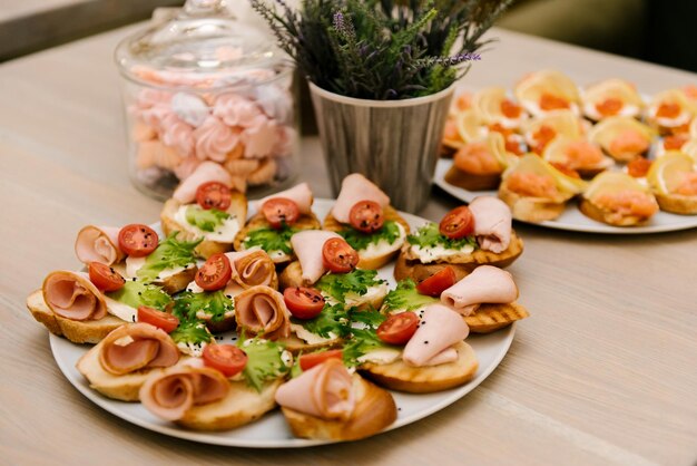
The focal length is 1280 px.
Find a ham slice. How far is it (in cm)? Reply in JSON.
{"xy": [182, 390], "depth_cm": 77.0}
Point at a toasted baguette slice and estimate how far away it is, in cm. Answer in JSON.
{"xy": [457, 262], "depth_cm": 90.8}
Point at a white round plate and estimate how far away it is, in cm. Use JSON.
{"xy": [274, 420], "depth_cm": 77.7}
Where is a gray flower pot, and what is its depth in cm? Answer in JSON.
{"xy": [383, 142], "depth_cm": 98.4}
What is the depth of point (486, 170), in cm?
103.9
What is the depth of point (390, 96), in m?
0.959
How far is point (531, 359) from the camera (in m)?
0.851
